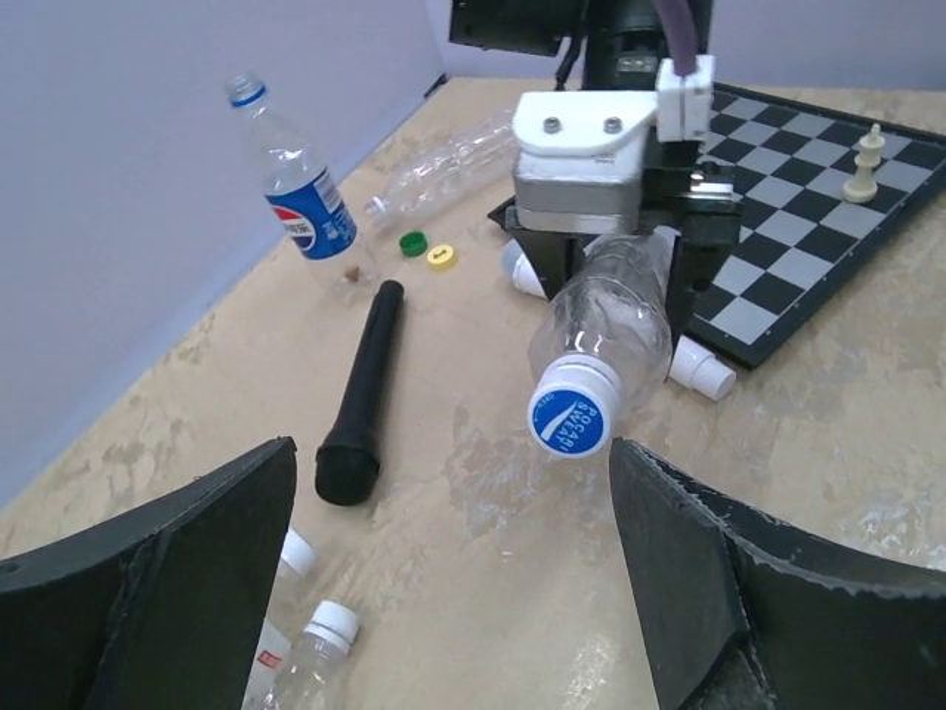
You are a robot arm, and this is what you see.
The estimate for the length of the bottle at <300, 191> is 21.0 cm.
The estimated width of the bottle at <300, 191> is 5.8 cm.
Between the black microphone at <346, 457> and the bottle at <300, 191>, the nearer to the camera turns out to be the black microphone.
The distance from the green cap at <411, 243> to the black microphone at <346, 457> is 29.3 cm.
